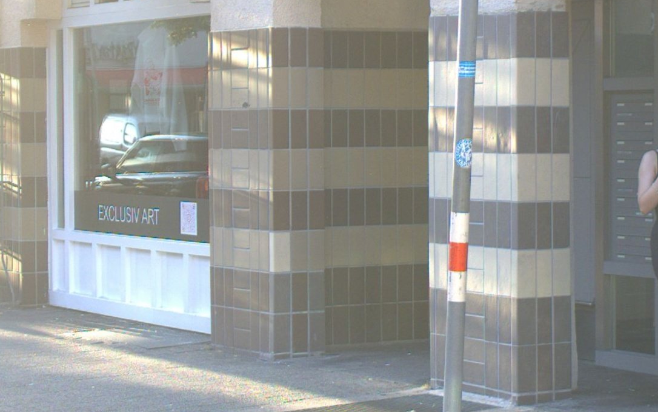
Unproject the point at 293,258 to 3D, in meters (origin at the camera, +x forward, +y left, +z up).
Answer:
(12.79, 0.22, -0.32)

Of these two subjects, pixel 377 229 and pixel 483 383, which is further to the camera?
pixel 377 229

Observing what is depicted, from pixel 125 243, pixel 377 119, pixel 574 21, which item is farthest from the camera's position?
pixel 125 243

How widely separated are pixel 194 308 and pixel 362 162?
193 cm

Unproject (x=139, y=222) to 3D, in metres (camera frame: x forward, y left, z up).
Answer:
(15.21, 1.39, -0.12)

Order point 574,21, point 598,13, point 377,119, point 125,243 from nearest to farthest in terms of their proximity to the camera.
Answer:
point 574,21
point 598,13
point 377,119
point 125,243

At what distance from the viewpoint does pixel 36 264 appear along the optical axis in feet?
53.2

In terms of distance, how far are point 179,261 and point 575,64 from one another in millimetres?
4818

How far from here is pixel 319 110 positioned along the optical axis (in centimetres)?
1284

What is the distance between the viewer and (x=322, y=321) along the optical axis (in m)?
12.9

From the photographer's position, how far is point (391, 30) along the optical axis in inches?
528

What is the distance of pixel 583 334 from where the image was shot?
10839mm

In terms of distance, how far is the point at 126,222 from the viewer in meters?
15.3

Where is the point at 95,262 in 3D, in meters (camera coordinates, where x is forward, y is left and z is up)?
(15.96, 1.80, -0.43)

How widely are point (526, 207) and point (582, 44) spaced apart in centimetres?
90

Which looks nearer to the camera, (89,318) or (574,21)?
(574,21)

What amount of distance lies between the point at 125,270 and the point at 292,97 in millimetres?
3197

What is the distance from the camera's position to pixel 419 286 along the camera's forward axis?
13.6 metres

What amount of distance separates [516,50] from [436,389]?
2196mm

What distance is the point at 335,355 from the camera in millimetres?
12941

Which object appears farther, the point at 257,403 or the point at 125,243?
the point at 125,243

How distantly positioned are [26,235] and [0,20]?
70.4 inches

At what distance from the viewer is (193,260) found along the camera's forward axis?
47.7 ft
